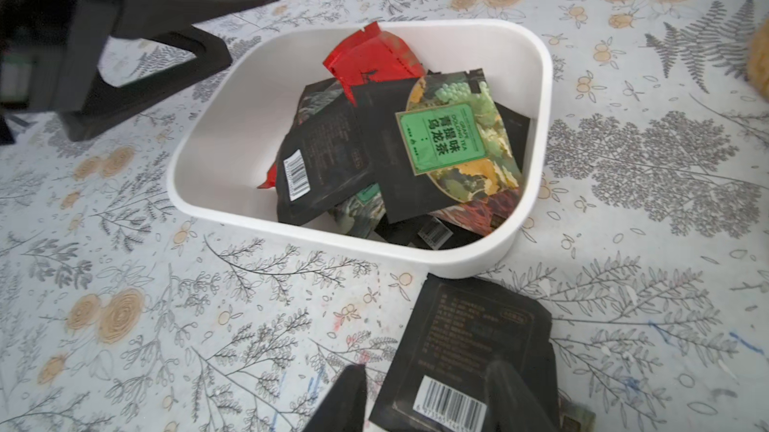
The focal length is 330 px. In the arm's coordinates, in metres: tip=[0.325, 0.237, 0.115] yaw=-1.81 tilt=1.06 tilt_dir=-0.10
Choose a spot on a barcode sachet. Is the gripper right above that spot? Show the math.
Barcode sachet: at (449, 347)
Going straight down, the gripper lands at: (466, 400)
Error right in the picture ≈ -0.009 m
Error up in the picture ≈ 0.024 m
Picture right, in the arm's axes = (cos(yaw), sin(yaw)) = (cos(-1.81), sin(-1.81)) = (-0.237, -0.972)
Picture up, in the arm's axes = (-sin(yaw), cos(yaw)) = (0.972, -0.237)
Move = error right · picture right + error up · picture up = -0.009 · (-0.237, -0.972) + 0.024 · (0.972, -0.237) = (0.025, 0.003) m
Goal = tip + move = (0.325, 0.237) + (0.025, 0.003) = (0.350, 0.240) m
Length of the move = √(0.025² + 0.003²) = 0.025 m
Lined up (within 0.02 m)? 0.025 ≥ 0.02, so no
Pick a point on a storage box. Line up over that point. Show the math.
Storage box: at (218, 142)
Going straight down, the gripper lands at: (466, 400)
Error right in the picture ≈ -0.176 m
Error up in the picture ≈ 0.157 m
Picture right, in the arm's axes = (cos(yaw), sin(yaw)) = (cos(-1.81), sin(-1.81)) = (-0.237, -0.972)
Picture up, in the arm's axes = (-sin(yaw), cos(yaw)) = (0.972, -0.237)
Move = error right · picture right + error up · picture up = -0.176 · (-0.237, -0.972) + 0.157 · (0.972, -0.237) = (0.194, 0.134) m
Goal = tip + move = (0.325, 0.237) + (0.194, 0.134) = (0.519, 0.371) m
Length of the move = √(0.194² + 0.134²) = 0.236 m
Already lined up (within 0.02 m)? 0.236 ≥ 0.02, so no
